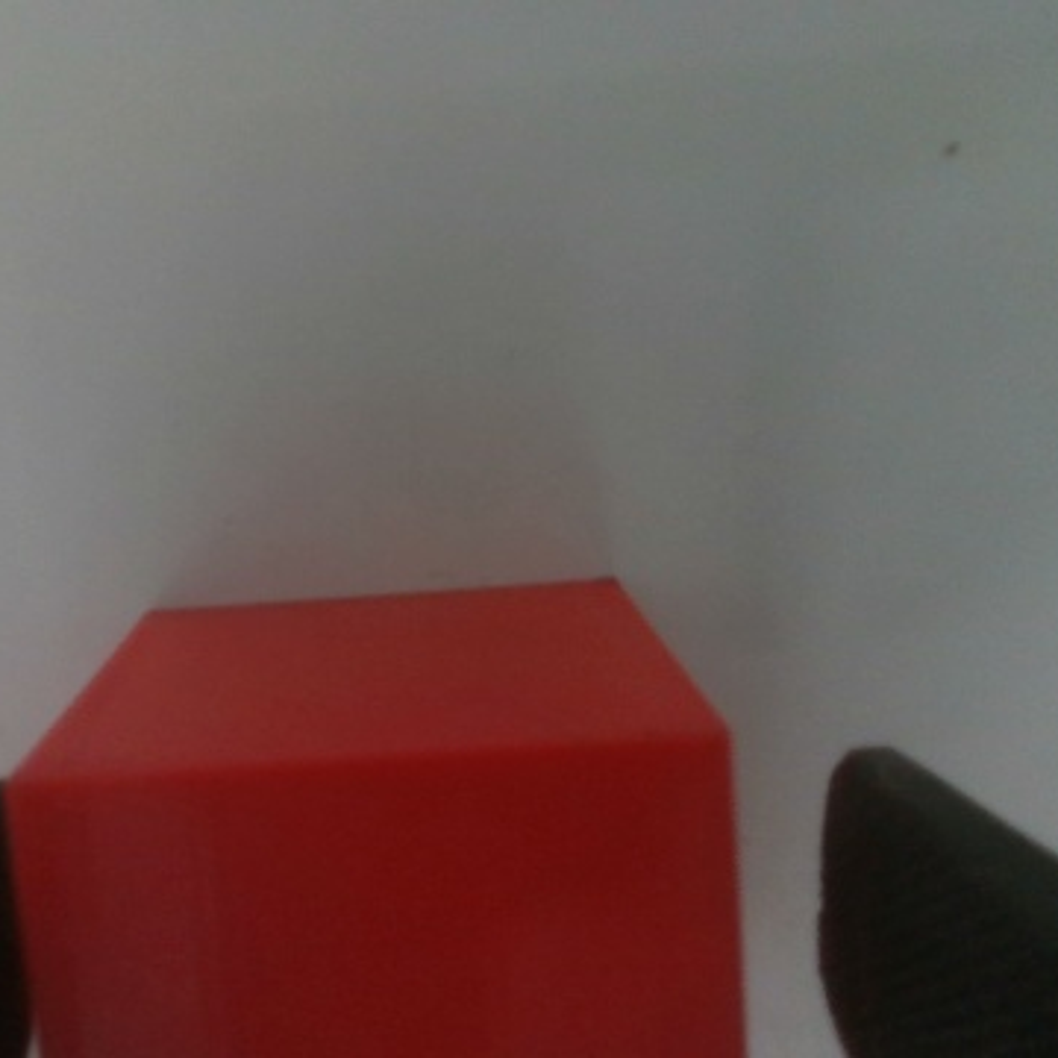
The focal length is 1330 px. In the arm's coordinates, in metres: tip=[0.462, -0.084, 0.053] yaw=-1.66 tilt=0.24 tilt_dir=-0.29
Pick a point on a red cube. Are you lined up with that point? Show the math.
Red cube: pixel (374, 841)
Going straight down, the gripper lands at: (440, 876)
Gap right in the picture ≈ -0.006 m
Gap up in the picture ≈ 0.011 m
Picture right, in the arm's axes = (cos(yaw), sin(yaw)) = (cos(-1.66), sin(-1.66)) = (-0.089, -0.996)
Picture up, in the arm's axes = (-sin(yaw), cos(yaw)) = (0.996, -0.089)
Move = gap right × picture right + gap up × picture up = -0.006 × (-0.089, -0.996) + 0.011 × (0.996, -0.089) = (0.011, 0.005) m
New position = tip + move = (0.462, -0.084) + (0.011, 0.005) = (0.473, -0.079) m
Length of the move = √(0.011² + 0.005²) = 0.012 m
Lined up (within 0.02 m)? 0.012 < 0.02, so yes
